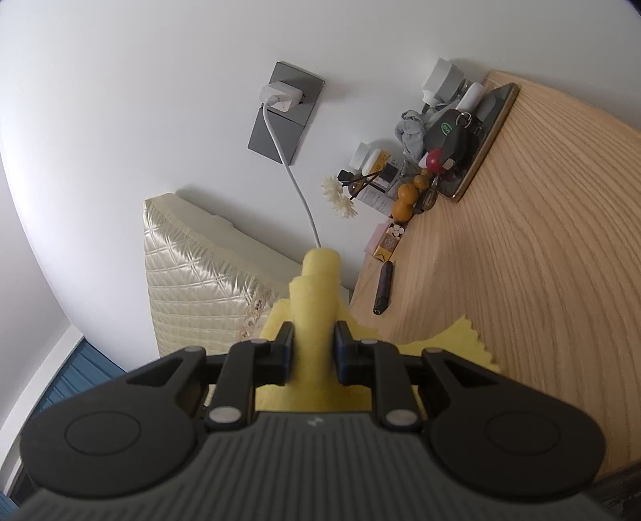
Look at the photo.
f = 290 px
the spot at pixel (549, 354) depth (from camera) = 8.6 cm
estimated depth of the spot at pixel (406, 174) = 37.4 cm
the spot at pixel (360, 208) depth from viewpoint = 53.3 cm
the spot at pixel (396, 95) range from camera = 38.8 cm
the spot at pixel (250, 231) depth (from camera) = 65.4 cm
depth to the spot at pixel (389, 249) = 38.9 cm
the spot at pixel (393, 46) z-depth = 33.9 cm
